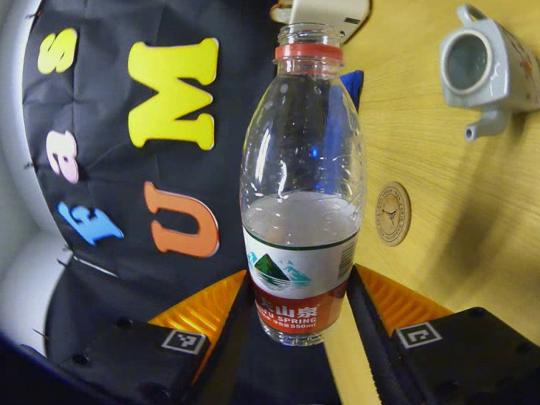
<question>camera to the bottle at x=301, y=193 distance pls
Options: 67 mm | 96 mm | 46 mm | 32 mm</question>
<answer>96 mm</answer>
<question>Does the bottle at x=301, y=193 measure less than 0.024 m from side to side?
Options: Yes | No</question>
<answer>No</answer>
